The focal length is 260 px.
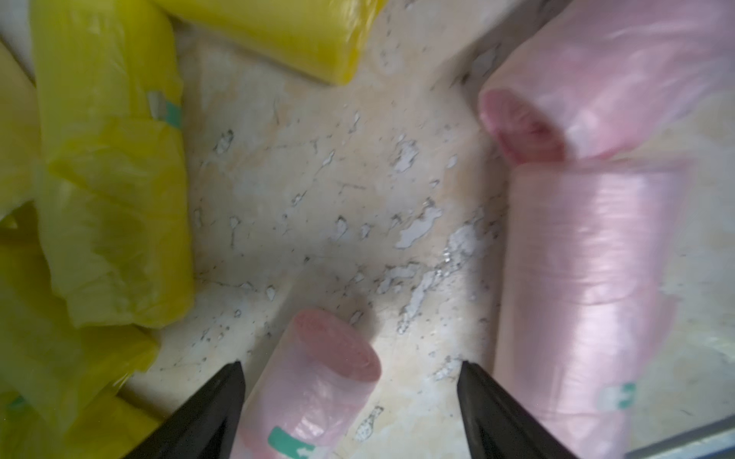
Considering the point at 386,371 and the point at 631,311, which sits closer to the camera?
the point at 631,311

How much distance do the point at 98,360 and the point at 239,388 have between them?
0.300 feet

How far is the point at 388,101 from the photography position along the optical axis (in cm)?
13.1

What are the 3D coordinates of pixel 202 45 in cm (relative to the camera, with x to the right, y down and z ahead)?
(-8.0, -9.1, 13.4)

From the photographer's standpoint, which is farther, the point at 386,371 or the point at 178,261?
the point at 386,371

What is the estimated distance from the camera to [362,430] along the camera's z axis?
16.0 cm

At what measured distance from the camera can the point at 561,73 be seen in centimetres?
8.2

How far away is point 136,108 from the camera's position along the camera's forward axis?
0.346 feet

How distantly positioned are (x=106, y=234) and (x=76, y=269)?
1.9cm

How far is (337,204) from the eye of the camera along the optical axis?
5.55 inches

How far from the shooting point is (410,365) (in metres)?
0.151

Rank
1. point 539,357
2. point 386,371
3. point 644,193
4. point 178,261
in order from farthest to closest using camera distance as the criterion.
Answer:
point 386,371 → point 178,261 → point 539,357 → point 644,193

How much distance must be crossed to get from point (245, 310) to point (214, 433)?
7.9 centimetres

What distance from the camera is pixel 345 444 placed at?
0.163m

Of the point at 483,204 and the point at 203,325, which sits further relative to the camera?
the point at 203,325

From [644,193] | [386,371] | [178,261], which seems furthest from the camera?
[386,371]

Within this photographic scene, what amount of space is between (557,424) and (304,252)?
5.20 inches

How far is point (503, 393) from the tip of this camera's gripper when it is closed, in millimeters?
48

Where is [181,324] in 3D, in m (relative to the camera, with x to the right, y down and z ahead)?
(-0.108, 0.054, 0.160)

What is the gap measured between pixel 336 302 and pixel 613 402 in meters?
0.122

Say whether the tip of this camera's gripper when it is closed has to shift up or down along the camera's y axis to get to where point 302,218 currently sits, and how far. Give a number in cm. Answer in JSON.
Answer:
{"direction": "up", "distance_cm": 5.7}

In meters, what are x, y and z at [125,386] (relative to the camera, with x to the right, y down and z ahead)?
(-0.153, 0.097, 0.170)

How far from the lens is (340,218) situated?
0.466 feet

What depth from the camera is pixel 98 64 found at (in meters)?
0.097

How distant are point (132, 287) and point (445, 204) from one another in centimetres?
15.3

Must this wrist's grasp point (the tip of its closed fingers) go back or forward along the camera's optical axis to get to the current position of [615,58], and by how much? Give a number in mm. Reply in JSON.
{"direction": "back", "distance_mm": 17}

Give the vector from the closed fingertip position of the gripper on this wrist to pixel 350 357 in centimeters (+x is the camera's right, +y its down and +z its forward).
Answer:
(-0.2, 0.5, 2.5)
